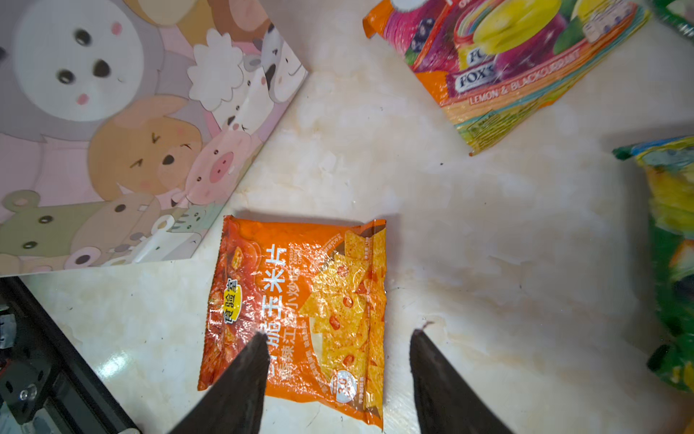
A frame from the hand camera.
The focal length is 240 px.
- Which way does the orange chips pack slide in the picture if it's pulled away from the packet at pixel (497, 56), left or right?
= left
- Would choosing the orange chips pack be an error if the request was for whichever of the orange chips pack and the packet at pixel (497, 56) is further left in the image?
= no
